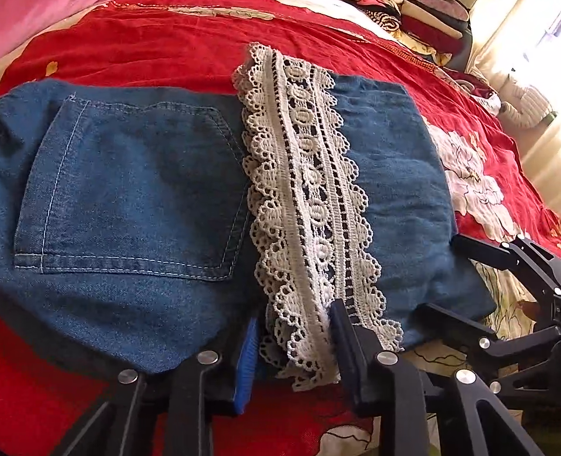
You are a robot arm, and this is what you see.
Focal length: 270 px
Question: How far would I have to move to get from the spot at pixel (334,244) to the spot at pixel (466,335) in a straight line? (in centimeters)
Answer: 9

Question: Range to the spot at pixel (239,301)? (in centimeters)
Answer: 11

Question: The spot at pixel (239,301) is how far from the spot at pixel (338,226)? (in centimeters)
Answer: 6

